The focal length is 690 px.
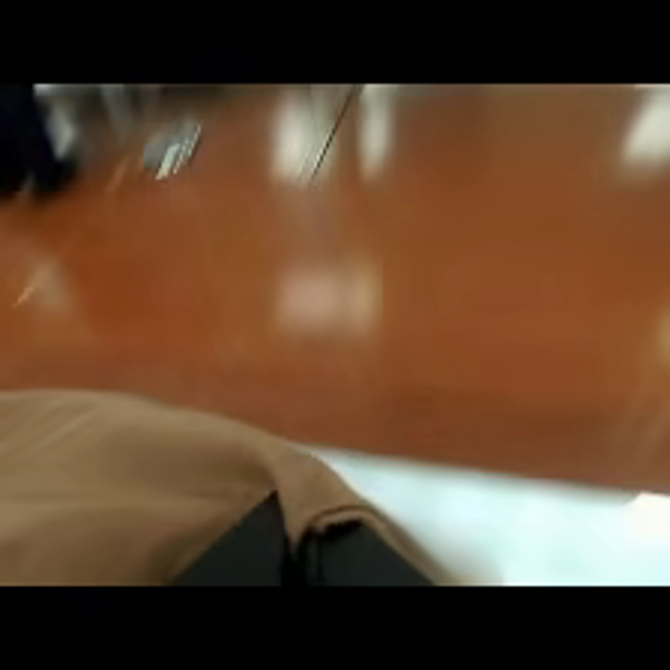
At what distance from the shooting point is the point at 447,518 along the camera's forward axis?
0.711 meters

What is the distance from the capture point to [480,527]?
0.695 meters

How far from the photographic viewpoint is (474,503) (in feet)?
2.348

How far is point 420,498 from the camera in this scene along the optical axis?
2.408 feet

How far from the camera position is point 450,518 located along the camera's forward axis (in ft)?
2.329

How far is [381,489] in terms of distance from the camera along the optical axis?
0.754m

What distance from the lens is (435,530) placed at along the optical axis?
0.704 metres
